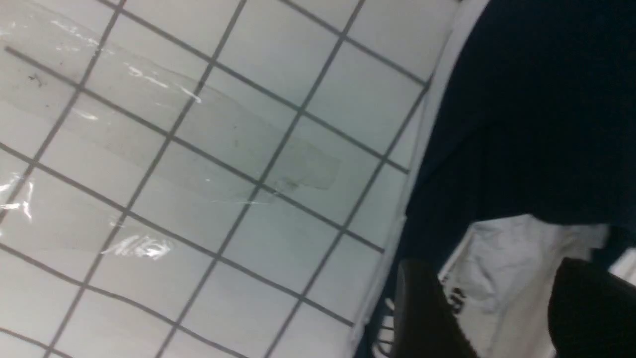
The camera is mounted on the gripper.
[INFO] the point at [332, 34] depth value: 8.3 inches.
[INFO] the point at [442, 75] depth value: 8.4 inches.
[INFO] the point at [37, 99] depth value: 8.2 inches.
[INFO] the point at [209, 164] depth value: 8.4 inches.
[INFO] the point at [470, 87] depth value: 8.4 inches.
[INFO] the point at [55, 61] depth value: 8.1 inches.
